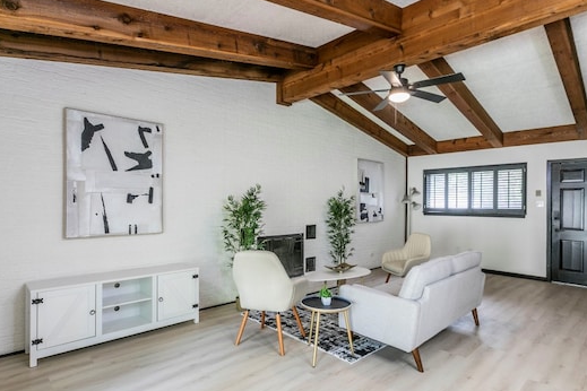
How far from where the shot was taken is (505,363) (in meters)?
3.10

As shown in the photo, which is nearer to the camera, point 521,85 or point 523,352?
point 523,352

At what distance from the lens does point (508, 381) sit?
279cm

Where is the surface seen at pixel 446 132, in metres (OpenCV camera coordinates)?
(3.07, -1.26, 7.08)

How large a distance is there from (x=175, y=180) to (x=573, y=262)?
6624 millimetres

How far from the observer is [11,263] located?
123 inches

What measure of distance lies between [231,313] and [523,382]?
312 cm

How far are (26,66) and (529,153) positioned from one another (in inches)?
299

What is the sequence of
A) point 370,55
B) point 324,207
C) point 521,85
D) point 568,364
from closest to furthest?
1. point 568,364
2. point 370,55
3. point 521,85
4. point 324,207

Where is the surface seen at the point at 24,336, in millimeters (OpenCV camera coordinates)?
(-2573, 1347, 3197)

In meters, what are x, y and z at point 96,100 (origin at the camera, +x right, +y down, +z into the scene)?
(-2.12, -1.03, 3.70)

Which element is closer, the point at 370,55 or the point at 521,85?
the point at 370,55

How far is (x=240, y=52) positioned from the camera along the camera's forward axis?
3678 mm

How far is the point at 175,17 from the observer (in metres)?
3.26

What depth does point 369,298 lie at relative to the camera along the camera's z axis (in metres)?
3.16

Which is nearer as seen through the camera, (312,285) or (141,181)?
(141,181)

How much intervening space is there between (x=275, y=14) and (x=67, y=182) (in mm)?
2670

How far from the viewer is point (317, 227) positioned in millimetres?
6151

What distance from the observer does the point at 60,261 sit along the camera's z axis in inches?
134

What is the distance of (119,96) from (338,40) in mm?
2625

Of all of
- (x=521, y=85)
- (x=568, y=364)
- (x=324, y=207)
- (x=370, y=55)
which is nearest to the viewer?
(x=568, y=364)

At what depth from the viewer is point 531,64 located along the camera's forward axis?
4.43 meters

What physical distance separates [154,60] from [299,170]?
2842 mm
